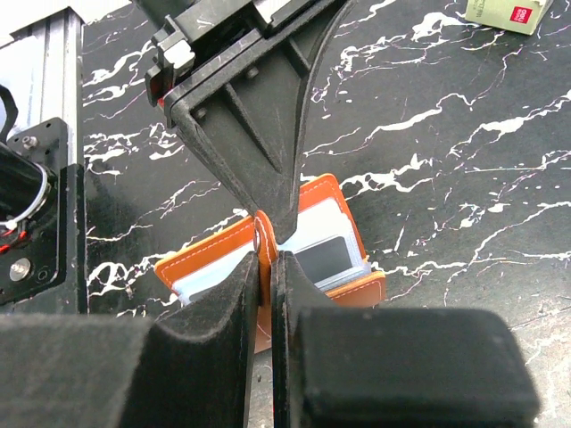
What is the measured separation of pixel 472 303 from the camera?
209mm

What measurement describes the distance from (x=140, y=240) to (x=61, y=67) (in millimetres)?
302

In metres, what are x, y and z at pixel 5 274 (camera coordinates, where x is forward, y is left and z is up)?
(0.302, 0.244, -0.050)

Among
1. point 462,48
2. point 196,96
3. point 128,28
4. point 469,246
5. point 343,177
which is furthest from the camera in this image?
point 128,28

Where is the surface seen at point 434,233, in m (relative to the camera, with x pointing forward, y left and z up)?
(0.232, -0.099, -0.011)

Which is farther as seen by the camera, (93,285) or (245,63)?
(93,285)

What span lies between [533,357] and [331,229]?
135mm

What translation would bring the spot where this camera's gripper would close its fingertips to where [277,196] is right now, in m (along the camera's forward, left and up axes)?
(0.020, -0.004, 0.027)

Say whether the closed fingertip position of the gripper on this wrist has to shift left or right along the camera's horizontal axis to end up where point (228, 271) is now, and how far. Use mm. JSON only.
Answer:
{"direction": "left", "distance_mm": 20}

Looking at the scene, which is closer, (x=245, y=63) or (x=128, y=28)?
(x=245, y=63)

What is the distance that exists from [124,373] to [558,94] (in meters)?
0.325

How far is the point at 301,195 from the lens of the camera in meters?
0.182

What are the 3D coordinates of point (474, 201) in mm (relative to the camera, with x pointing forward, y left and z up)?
(235, -127, 11)

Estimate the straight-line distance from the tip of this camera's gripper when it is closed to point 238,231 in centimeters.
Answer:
3.2

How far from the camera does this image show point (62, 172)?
1.116 feet

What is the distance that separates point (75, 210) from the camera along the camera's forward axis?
1.038 feet

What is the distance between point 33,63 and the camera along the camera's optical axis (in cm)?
45.5

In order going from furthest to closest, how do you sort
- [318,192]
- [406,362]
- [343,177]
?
[343,177], [318,192], [406,362]

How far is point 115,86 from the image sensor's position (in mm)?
387

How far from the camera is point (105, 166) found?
13.22 inches

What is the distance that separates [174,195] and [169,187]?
0.011 m

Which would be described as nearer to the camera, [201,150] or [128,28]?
[201,150]

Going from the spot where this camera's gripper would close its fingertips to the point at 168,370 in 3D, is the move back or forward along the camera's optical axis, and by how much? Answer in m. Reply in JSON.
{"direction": "back", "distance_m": 0.109}

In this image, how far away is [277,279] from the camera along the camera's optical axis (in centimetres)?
11.4

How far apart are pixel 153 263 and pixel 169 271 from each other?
110 mm

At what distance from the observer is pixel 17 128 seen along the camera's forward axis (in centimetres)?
40.1

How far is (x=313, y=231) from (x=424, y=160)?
12.9 centimetres
